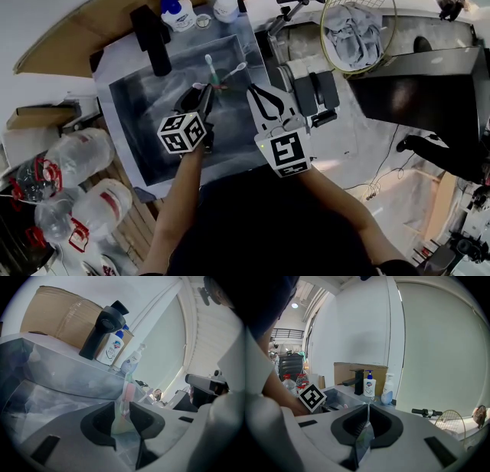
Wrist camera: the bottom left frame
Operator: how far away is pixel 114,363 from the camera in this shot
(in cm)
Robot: It's about 31.9 cm away.
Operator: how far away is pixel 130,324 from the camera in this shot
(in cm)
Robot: It's about 27.0 cm away.
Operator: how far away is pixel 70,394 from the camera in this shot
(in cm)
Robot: It's about 15.6 cm away.
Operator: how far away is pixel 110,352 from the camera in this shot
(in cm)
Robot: It's about 20.2 cm away.
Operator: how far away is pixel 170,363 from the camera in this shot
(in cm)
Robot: It's about 119.4 cm away.
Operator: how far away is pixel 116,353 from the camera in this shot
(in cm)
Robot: It's about 22.6 cm away.
